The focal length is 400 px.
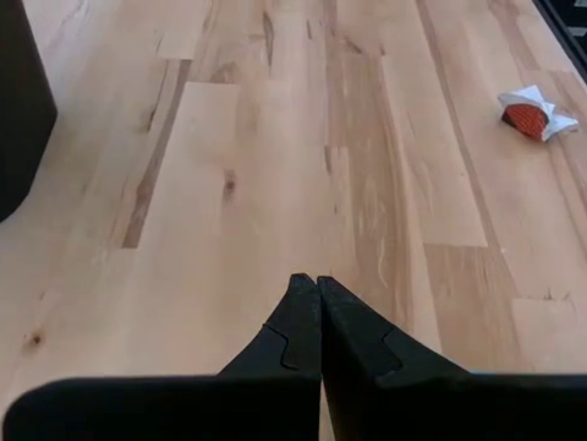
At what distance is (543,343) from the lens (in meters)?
0.216

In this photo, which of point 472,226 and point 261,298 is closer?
point 261,298

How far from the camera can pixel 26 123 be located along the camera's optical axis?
243 millimetres

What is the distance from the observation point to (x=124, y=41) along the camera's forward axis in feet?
1.160

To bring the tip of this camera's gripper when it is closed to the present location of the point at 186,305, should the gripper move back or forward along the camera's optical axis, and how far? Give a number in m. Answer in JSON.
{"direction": "forward", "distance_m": 0.103}

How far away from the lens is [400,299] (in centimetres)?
22.5

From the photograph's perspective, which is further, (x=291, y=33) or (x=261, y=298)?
(x=291, y=33)

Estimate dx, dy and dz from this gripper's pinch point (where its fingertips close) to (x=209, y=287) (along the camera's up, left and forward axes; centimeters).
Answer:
(-1.7, 5.4, 11.0)

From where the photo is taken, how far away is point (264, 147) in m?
0.287

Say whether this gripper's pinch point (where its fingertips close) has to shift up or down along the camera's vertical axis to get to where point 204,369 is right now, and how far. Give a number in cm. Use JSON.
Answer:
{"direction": "down", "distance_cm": 5.3}

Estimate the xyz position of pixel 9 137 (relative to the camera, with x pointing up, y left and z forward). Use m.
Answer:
(0.048, 0.166, 0.226)

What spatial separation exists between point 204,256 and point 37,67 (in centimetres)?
17.4

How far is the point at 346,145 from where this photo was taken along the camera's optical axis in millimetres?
296

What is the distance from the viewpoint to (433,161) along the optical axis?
0.293m

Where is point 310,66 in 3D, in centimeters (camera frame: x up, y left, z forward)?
(13.6, -1.4, 35.2)

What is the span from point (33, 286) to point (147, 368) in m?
0.082

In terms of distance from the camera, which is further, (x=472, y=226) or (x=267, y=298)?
(x=472, y=226)

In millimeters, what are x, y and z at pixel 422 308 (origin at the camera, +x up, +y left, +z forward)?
(-49, -72, 223)

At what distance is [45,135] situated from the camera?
0.887ft

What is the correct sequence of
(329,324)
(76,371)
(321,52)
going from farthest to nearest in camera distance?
(321,52) → (76,371) → (329,324)

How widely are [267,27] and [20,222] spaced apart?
0.279 m

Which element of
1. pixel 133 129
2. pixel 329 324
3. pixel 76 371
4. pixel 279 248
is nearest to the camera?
pixel 329 324

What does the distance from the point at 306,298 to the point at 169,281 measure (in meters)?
0.152

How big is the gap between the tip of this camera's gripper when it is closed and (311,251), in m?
0.129

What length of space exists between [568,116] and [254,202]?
0.278 metres

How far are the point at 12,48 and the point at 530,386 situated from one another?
28.4 cm

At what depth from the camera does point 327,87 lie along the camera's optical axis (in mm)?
336
